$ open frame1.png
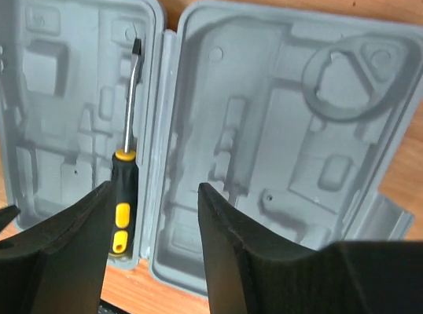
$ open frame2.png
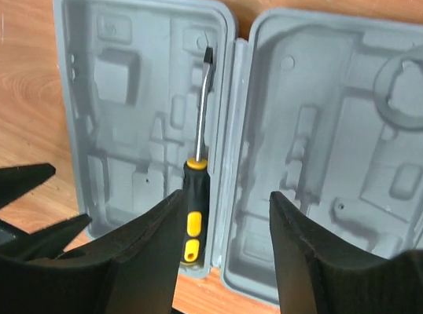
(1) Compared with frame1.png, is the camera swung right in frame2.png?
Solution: no
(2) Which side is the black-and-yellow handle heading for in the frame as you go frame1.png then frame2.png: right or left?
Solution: right
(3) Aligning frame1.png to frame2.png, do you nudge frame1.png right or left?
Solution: right
